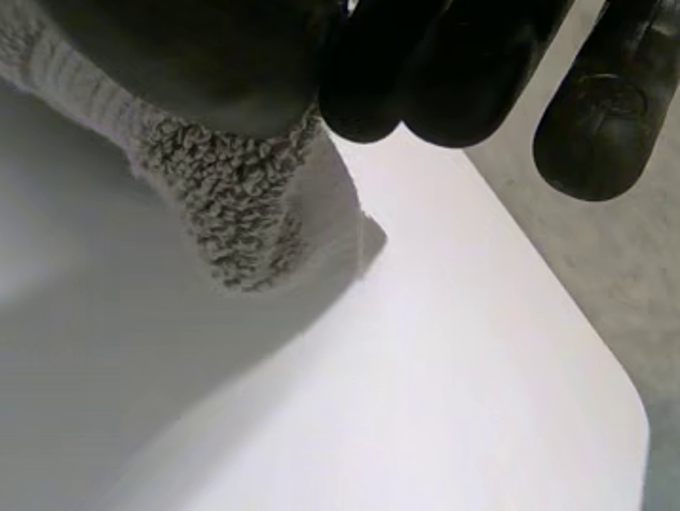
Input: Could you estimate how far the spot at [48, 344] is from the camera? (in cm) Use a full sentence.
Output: Measured from the camera, the spot at [48, 344] is 29.2 centimeters away.
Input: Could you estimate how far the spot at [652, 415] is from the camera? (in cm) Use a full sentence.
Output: Measured from the camera, the spot at [652, 415] is 71.4 centimeters away.
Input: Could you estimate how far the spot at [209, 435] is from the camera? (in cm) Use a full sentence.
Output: Measured from the camera, the spot at [209, 435] is 32.6 centimeters away.
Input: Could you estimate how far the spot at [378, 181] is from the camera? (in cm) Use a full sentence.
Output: Measured from the camera, the spot at [378, 181] is 54.4 centimeters away.
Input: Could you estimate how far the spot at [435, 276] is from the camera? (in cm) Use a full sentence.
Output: Measured from the camera, the spot at [435, 276] is 53.0 centimeters away.
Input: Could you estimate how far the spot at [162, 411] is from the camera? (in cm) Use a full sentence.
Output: Measured from the camera, the spot at [162, 411] is 31.5 centimeters away.
